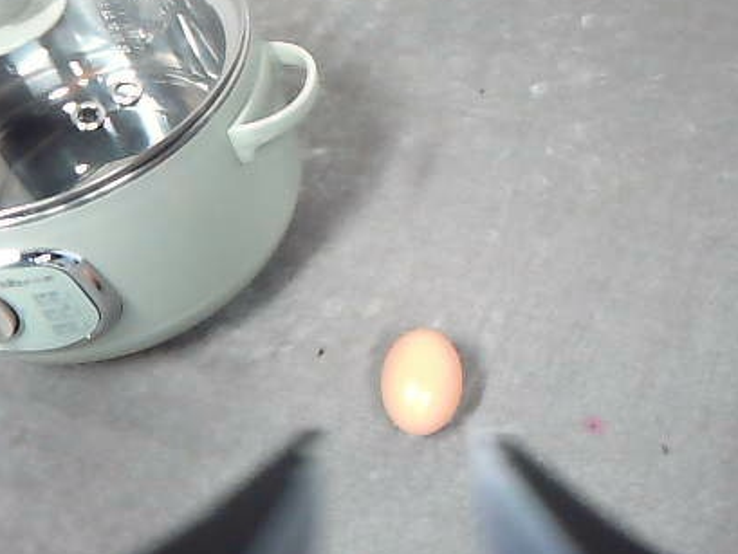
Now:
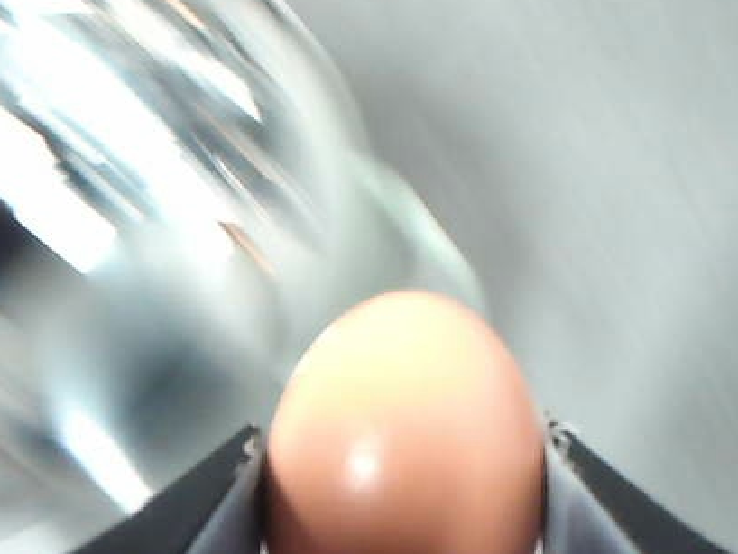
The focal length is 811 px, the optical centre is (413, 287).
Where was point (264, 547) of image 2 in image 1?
on the gripper
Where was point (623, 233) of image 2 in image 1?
[433, 116]
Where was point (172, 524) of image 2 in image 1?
on the gripper
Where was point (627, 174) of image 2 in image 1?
[433, 85]
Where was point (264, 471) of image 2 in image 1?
on the gripper
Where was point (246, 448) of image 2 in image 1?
on the gripper
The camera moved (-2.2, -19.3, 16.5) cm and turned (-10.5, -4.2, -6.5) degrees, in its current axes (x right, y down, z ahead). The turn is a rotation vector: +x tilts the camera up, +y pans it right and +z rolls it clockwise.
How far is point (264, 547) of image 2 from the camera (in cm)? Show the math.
Match in image 1: it moves with the camera, so can't triangulate
Depth ≈ 12.0 cm
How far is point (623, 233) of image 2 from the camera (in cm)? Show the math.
Match in image 1: (433, 116)
Lens distortion: small
Without the rotation = (433, 116) rotated by (10.5, 4.2, 6.5) degrees = (525, -41)
Disparity in y = -41 − 233 = -274 px
Pixels from centre = -41 − 287 = -328 px
Depth = (focal length × move down − pixels from centre × move ahead) / disparity = (811 × (-19.3) − (-328) × 16.5) / (-274) = (-15652.3 − (-5412)) / (-274) = -10240.3 / (-274) = 37.4 cm
